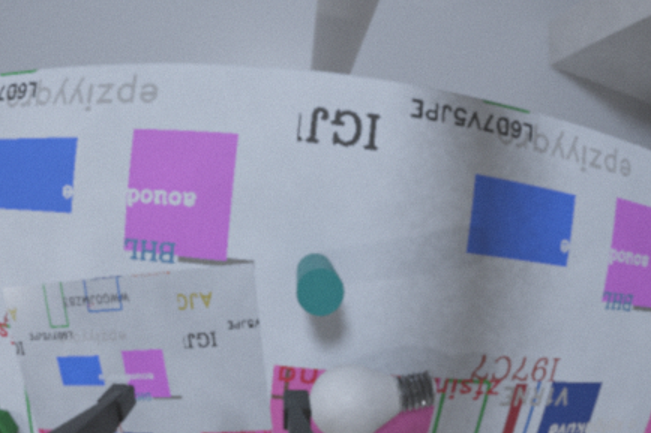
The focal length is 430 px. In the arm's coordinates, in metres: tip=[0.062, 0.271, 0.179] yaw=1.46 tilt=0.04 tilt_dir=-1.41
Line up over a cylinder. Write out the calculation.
Cylinder: pixel (318, 285)
Going straight down, the gripper lands at: (249, 307)
Offset right in the image ≈ 0.044 m
Offset up in the image ≈ 0.030 m
Image right, in the arm's axes = (cos(yaw), sin(yaw)) = (cos(1.46), sin(1.46)) = (0.111, 0.994)
Image up, in the arm's axes = (-sin(yaw), cos(yaw)) = (-0.994, 0.111)
Move = offset right · image right + offset up · image up = 0.044 · (0.111, 0.994) + 0.030 · (-0.994, 0.111) = (-0.025, 0.047) m
Goal = tip + move = (0.062, 0.271) + (-0.025, 0.047) = (0.037, 0.318) m
Distance to move = √((-0.025)² + 0.047²) = 0.053 m
Lined up before moving (within 0.02 m)? 0.053 ≥ 0.02, so no
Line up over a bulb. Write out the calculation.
Bulb: pixel (365, 399)
Going straight down, the gripper lands at: (249, 307)
Offset right in the image ≈ 0.075 m
Offset up in the image ≈ -0.045 m
Image right, in the arm's axes = (cos(yaw), sin(yaw)) = (cos(1.46), sin(1.46)) = (0.111, 0.994)
Image up, in the arm's axes = (-sin(yaw), cos(yaw)) = (-0.994, 0.111)
Move = offset right · image right + offset up · image up = 0.075 · (0.111, 0.994) + (-0.045) · (-0.994, 0.111) = (0.053, 0.070) m
Goal = tip + move = (0.062, 0.271) + (0.053, 0.070) = (0.115, 0.341) m
Distance to move = √(0.053² + 0.070²) = 0.088 m
Lined up before moving (within 0.02 m)? 0.088 ≥ 0.02, so no
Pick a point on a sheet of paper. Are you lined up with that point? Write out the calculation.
Sheet of paper: pixel (156, 349)
Going straight down, the gripper lands at: (249, 307)
Offset right in the image ≈ -0.069 m
Offset up in the image ≈ -0.034 m
Image right, in the arm's axes = (cos(yaw), sin(yaw)) = (cos(1.46), sin(1.46)) = (0.111, 0.994)
Image up, in the arm's axes = (-sin(yaw), cos(yaw)) = (-0.994, 0.111)
Move = offset right · image right + offset up · image up = -0.069 · (0.111, 0.994) + (-0.034) · (-0.994, 0.111) = (0.026, -0.072) m
Goal = tip + move = (0.062, 0.271) + (0.026, -0.072) = (0.088, 0.199) m
Distance to move = √(0.026² + (-0.072)²) = 0.077 m
Lined up (within 0.02 m)? 0.077 ≥ 0.02, so no
